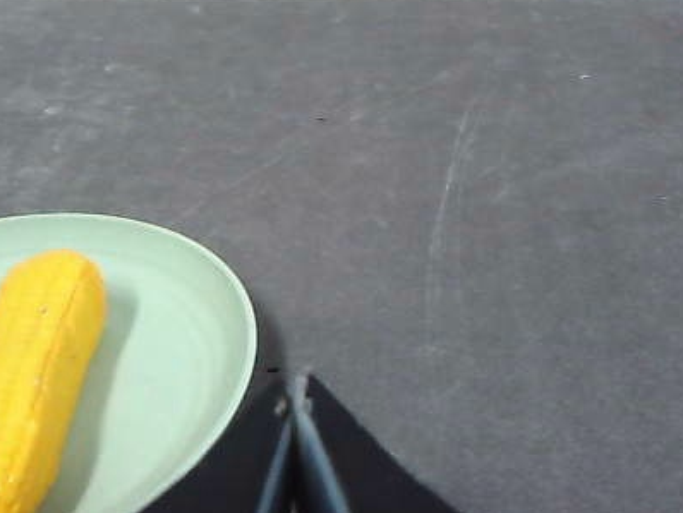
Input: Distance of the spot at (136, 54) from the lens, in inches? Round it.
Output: 25 inches.
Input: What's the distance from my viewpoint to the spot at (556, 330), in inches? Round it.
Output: 13 inches.
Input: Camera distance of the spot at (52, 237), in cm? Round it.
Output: 36 centimetres.
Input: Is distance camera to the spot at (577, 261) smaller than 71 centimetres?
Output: Yes.
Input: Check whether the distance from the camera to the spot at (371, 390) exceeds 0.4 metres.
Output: No.
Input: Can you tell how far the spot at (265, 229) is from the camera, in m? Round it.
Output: 0.40 metres.
